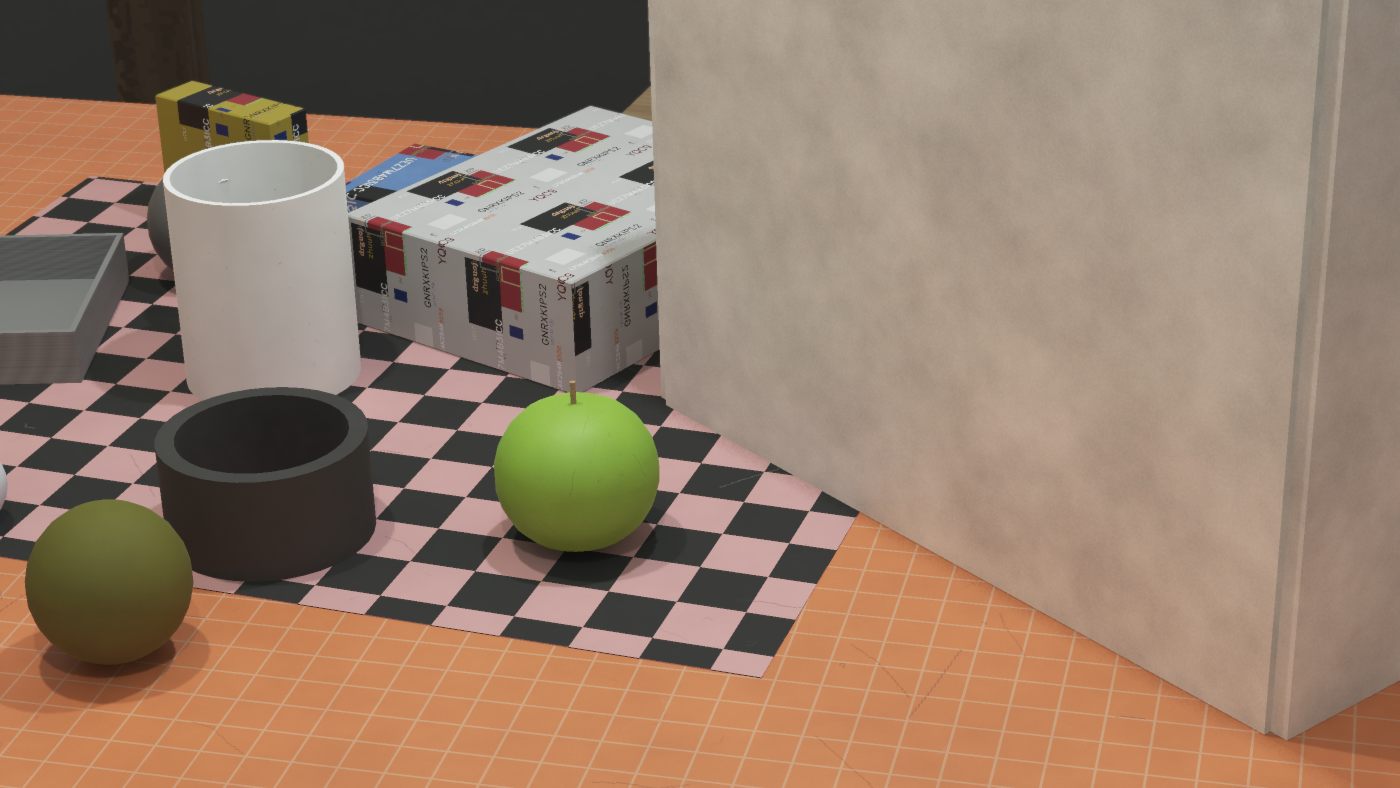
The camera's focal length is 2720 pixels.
Between the ball seen at column 109, row 582 and the box seen at column 523, row 254, which is at greater depth? Answer: The box, I'd say.
Which one is closer to the lens, the point at column 146, row 148 or the mug seen at column 263, row 268, in this image? Answer: the mug seen at column 263, row 268
Find the distance between the point at column 1174, row 460 and the camera. Answer: 1.04 metres or so.
How far away does the point at column 1311, row 540 sit from the point where this was shot? Answer: Maybe 1.00 metres.
how far is the box seen at column 523, row 254 from the mug seen at column 263, row 268 in real life Answer: Roughly 0.13 metres.
i need the depth for the point at column 357, row 198 Answer: Approximately 1.49 metres.
What's the camera's distance to the point at column 350, row 188? Answer: 1.50 metres or so.
